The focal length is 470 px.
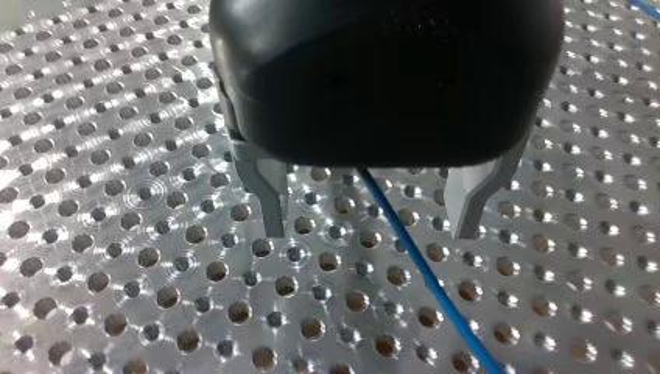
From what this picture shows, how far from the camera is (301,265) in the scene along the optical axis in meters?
0.190

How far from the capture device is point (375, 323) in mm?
178

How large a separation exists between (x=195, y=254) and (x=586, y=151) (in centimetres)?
18.5

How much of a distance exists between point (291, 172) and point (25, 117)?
134mm

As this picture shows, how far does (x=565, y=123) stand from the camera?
23.7 centimetres

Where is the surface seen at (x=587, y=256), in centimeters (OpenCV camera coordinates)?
(10.4, 2.3, 19.6)

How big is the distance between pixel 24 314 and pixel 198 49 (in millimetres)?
155

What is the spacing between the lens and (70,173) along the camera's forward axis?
21.2 centimetres

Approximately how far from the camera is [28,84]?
0.240 meters

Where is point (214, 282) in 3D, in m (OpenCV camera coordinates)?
(-0.047, 0.032, 0.185)

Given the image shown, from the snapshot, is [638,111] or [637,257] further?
[638,111]

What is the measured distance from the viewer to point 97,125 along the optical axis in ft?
0.745

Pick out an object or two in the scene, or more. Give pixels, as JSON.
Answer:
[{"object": "blue cable", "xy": [436, 287]}]

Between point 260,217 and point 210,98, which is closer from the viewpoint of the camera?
point 260,217

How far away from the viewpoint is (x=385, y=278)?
0.617 feet

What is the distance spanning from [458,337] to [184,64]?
19.2 centimetres

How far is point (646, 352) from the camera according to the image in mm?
175
